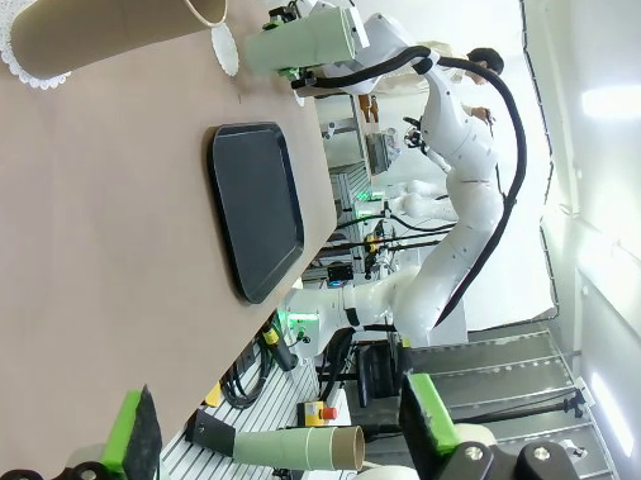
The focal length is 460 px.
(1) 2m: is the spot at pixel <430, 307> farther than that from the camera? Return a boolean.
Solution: false
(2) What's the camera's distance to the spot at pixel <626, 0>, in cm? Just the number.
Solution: 234.9
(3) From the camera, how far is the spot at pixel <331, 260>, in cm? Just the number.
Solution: 276.2
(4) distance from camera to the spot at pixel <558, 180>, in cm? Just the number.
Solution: 387.2
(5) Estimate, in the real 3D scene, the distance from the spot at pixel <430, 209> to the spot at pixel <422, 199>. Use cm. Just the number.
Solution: 8.2
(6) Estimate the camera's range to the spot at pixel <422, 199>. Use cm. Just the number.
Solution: 292.8
